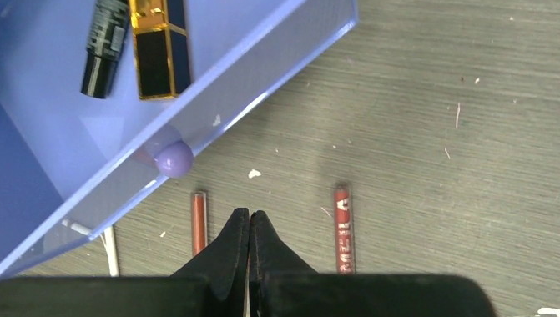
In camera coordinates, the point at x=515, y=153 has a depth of 24.8 centimetres.
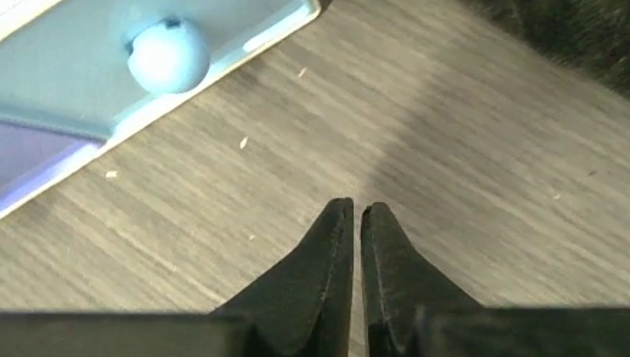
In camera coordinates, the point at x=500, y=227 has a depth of 17.2 centimetres.
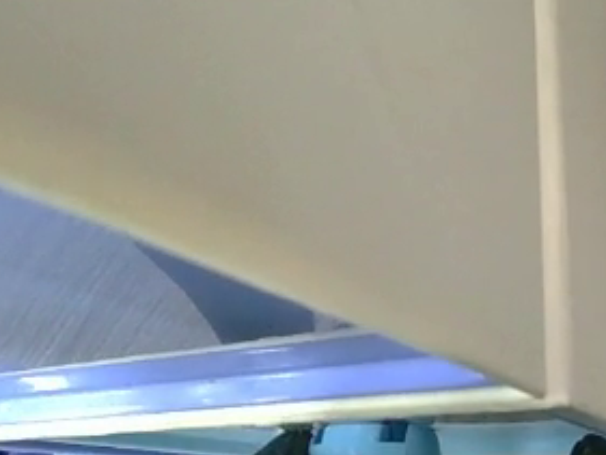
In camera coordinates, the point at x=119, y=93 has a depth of 5.3 centimetres.
